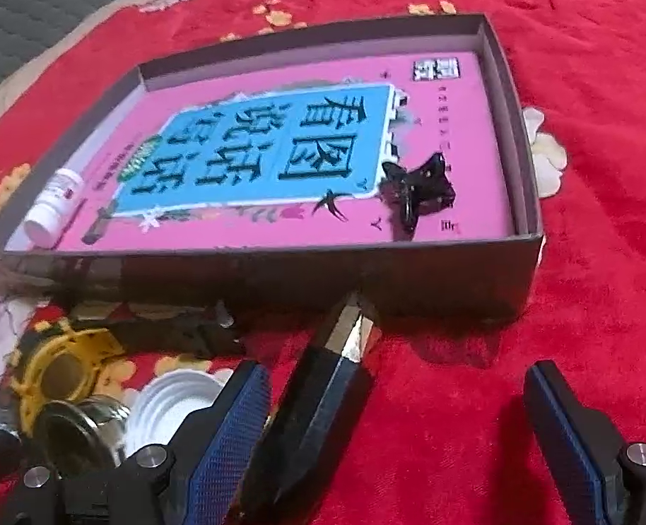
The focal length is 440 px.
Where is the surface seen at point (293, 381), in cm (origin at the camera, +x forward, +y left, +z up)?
(13.5, 1.0, -3.7)

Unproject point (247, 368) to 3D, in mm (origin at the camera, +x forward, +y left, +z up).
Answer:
(113, 21, -28)

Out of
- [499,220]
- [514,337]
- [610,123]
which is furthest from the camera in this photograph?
[610,123]

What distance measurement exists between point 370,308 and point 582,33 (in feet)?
1.001

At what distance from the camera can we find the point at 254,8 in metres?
0.393

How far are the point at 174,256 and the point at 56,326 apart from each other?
65 millimetres

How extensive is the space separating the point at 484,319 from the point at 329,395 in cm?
6.3

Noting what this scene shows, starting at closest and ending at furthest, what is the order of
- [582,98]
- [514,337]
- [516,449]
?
[516,449] → [514,337] → [582,98]

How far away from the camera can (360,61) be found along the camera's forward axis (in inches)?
11.68

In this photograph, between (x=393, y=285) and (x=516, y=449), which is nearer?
(x=516, y=449)

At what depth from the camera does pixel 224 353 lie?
16.4cm

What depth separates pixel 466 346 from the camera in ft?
0.471

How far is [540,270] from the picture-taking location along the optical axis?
154 millimetres

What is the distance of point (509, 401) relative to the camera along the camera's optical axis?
0.126 m

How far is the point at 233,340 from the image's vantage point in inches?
6.23

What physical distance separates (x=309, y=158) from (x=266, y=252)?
3.85 inches

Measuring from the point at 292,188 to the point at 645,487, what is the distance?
0.625 feet

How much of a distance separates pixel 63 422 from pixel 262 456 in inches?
2.93

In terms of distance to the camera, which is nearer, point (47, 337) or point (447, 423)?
point (447, 423)

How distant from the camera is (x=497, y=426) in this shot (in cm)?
12.2

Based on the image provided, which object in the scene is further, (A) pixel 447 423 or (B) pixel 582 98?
(B) pixel 582 98

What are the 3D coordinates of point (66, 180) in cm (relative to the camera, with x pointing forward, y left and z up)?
(23.9, 16.6, 4.9)

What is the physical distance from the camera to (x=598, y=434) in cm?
7.3
